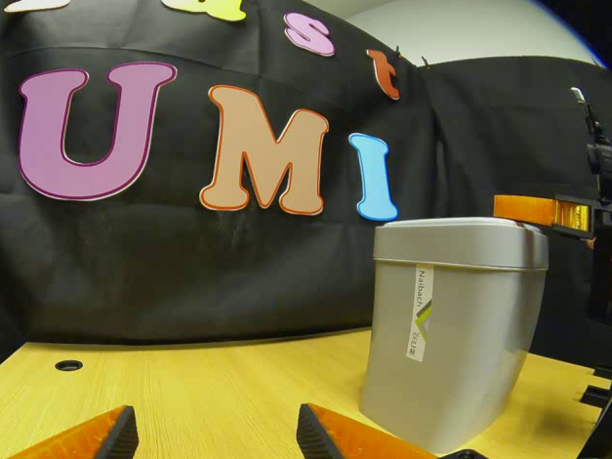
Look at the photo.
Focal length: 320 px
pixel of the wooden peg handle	not found
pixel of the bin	(455, 332)
